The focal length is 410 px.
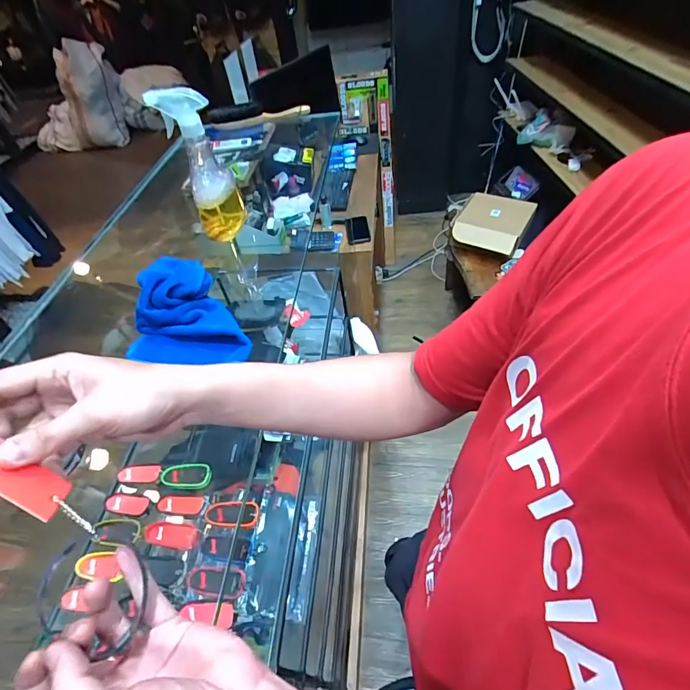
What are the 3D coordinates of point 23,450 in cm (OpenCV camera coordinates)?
(-20.0, 6.6, 25.3)

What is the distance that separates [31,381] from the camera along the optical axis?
27.1 centimetres

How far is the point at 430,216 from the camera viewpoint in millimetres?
2597

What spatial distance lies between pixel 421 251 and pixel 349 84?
118.6 cm

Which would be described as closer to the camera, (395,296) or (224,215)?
(224,215)

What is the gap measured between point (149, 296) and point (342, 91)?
153.4 centimetres

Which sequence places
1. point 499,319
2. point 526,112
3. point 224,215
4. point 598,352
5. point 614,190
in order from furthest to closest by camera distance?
1. point 526,112
2. point 224,215
3. point 499,319
4. point 614,190
5. point 598,352

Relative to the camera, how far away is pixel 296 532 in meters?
0.957

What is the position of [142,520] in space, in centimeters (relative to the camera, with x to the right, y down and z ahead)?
(-32.2, 27.8, 65.0)

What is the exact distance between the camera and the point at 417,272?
2.351 metres

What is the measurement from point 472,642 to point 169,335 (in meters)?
0.438

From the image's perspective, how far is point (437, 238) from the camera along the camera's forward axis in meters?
2.506

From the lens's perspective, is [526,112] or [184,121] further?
[526,112]

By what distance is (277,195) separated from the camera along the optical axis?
1474 millimetres

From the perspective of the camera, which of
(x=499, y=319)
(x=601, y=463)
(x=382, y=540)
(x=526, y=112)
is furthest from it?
(x=526, y=112)

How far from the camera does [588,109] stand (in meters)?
1.597

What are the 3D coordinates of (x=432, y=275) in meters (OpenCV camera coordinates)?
(0.494, -0.394, 2.326)

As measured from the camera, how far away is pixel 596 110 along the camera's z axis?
1580 mm

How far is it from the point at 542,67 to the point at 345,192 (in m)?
1.173

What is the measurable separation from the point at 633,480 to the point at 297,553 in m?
0.883

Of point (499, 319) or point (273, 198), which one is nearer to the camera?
point (499, 319)

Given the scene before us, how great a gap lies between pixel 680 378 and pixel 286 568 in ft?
3.007

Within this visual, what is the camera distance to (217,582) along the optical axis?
585 millimetres
